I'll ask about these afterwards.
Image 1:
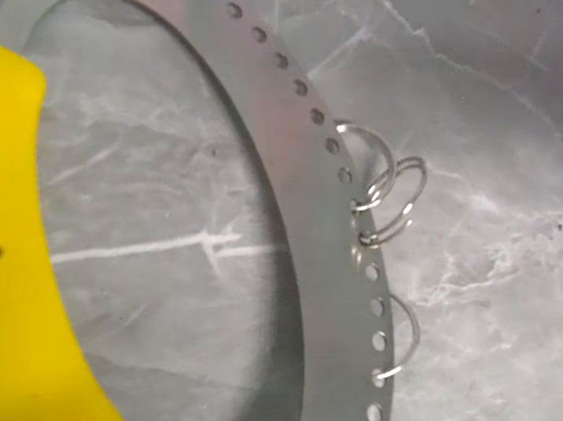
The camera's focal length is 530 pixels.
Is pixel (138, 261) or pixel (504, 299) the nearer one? pixel (138, 261)
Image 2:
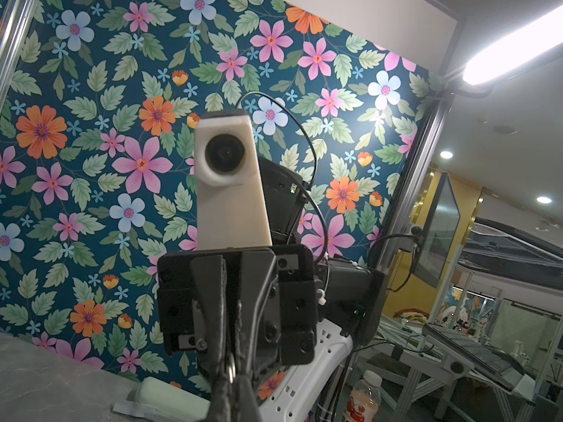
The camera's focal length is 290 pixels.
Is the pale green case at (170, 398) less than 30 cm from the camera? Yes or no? no
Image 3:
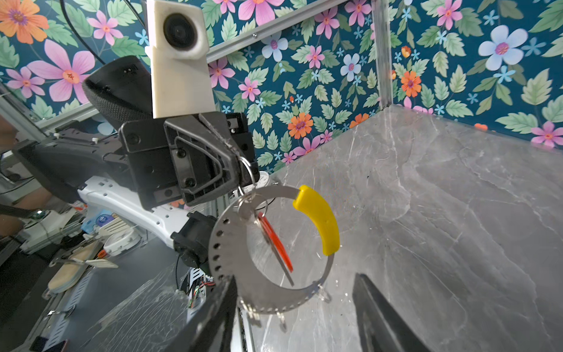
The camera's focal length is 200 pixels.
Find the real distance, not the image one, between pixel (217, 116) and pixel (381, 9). roughly 77.8 cm
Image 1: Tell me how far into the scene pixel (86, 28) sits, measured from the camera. roughly 12.8 cm
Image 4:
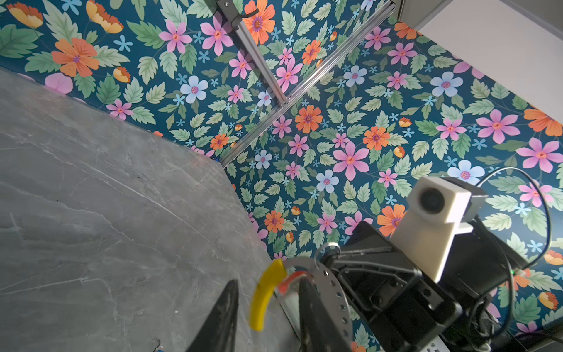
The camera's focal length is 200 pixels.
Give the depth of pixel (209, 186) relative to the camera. roughly 70.7 cm
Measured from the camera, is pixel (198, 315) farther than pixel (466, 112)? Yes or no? no
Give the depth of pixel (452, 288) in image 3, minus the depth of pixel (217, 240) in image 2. 12.3 cm
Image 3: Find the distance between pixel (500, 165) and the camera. roughly 41.3 cm
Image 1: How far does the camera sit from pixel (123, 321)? roughly 11.2 cm
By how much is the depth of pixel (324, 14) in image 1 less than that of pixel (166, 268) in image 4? 21.9 cm
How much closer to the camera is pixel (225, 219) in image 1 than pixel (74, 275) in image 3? 54.0 cm
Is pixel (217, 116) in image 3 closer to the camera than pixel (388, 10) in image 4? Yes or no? yes
